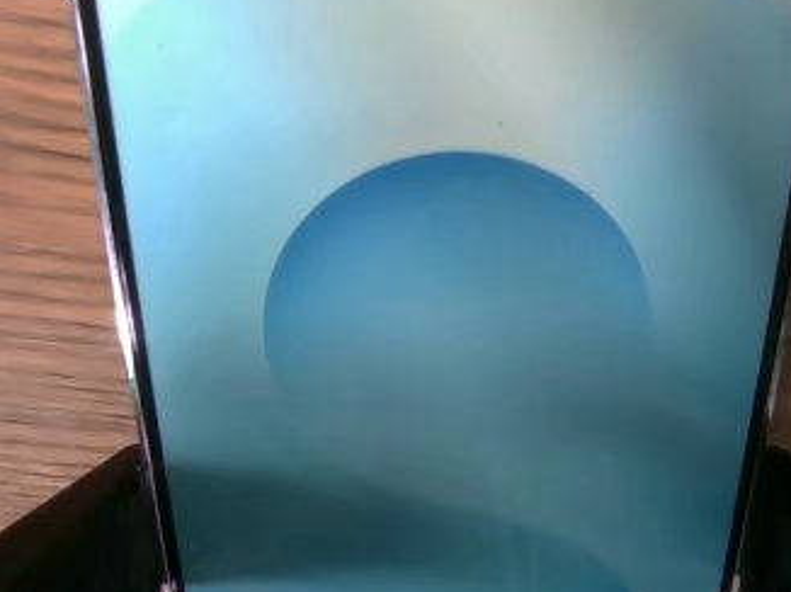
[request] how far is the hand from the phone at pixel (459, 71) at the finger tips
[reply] It measures 5.2 cm.
